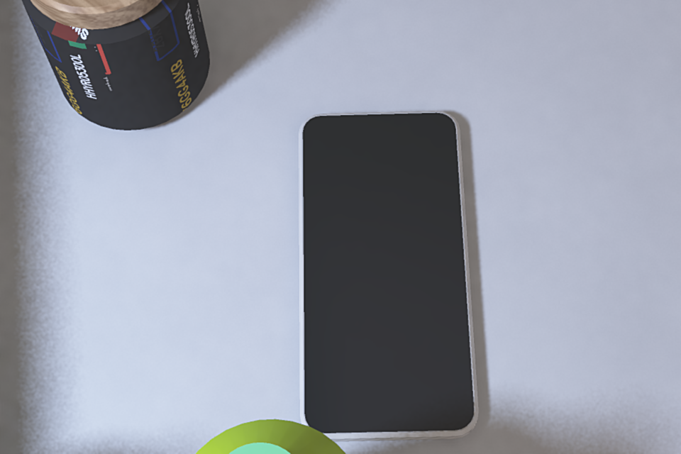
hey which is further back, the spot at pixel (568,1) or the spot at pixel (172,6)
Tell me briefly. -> The spot at pixel (568,1) is deeper.
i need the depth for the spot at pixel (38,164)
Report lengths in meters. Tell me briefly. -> It's roughly 0.586 m from the lens.
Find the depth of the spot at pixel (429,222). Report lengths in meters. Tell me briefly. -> That's 0.560 m.
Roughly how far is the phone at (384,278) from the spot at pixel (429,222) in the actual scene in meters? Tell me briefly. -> Roughly 0.035 m.
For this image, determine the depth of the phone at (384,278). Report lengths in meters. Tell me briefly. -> I'd say 0.550 m.
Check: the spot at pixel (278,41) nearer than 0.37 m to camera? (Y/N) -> N
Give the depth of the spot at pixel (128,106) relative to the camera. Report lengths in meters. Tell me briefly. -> 0.565 m.
